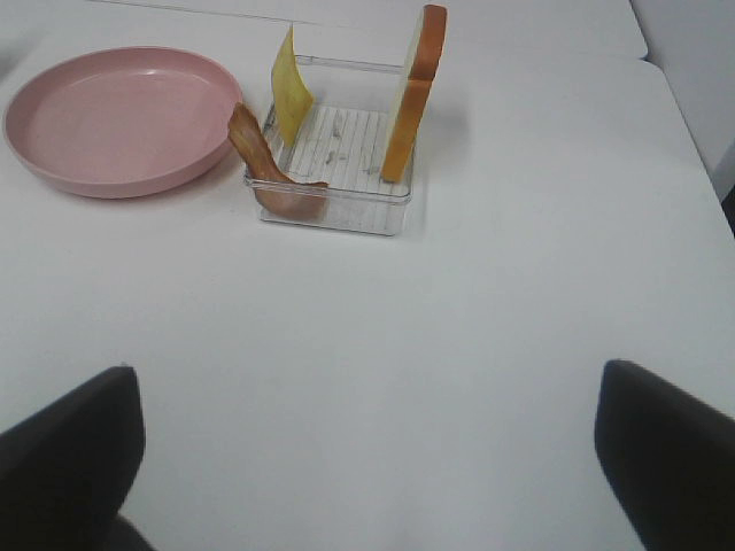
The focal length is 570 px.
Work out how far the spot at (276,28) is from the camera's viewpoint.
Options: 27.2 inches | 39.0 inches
27.2 inches
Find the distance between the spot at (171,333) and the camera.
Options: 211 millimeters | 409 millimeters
409 millimeters
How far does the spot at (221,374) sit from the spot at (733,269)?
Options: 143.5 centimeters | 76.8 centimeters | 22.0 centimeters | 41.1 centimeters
41.1 centimeters
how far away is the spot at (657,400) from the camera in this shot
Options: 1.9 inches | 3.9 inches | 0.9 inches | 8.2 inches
3.9 inches
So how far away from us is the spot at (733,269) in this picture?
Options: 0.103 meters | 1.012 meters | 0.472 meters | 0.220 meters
0.472 meters
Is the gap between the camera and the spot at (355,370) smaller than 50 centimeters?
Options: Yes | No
Yes
